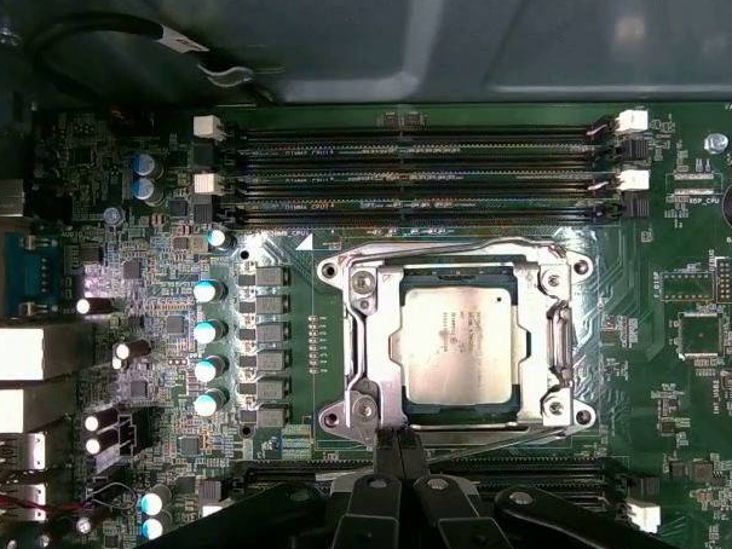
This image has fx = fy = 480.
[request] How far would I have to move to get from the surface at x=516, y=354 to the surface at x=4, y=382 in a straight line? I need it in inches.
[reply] 6.8 inches
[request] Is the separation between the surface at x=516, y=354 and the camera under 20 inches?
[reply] yes
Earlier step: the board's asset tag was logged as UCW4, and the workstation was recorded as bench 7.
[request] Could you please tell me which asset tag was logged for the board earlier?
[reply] UCW4
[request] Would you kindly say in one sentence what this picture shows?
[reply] It shows a computer motherboard with a processor in its socket, seen from above with a black gripper reaching in from the bottom.
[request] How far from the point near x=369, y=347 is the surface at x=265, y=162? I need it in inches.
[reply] 3.1 inches
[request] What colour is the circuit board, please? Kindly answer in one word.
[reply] Green
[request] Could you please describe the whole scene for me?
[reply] A green computer motherboard sits inside a case, with a processor held in a metal socket frame near the middle. Long dark memory slots run above and below the socket, and capacitors and connectors line the left side. Black gripper fingers reach in from the bottom edge of the photo.
